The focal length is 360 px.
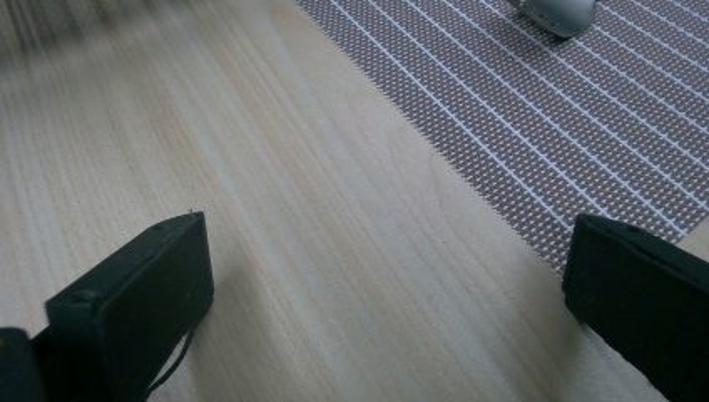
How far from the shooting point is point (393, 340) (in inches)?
3.57

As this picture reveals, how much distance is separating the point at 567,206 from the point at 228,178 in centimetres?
10.2

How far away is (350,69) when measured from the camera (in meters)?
0.131

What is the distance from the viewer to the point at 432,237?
10.3 centimetres

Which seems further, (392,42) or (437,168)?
(392,42)

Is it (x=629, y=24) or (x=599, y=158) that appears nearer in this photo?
(x=599, y=158)

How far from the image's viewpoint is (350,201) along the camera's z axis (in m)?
0.108

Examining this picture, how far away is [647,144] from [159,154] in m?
0.156

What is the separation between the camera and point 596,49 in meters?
0.134

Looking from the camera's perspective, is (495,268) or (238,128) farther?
(238,128)

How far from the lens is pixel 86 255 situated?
0.101m

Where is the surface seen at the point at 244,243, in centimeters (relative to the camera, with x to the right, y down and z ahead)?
(-3.1, 1.2, 10.2)

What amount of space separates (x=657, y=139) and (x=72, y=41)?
211 millimetres

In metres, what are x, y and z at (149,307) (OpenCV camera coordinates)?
(-0.035, 0.018, 0.062)

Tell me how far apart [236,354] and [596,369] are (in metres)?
0.088

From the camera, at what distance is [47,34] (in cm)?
14.0

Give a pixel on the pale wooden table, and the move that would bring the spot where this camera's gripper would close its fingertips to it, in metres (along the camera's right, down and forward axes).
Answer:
[276, 252], offset (-0.030, 0.008, -0.011)

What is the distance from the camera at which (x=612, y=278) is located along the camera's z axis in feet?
0.217
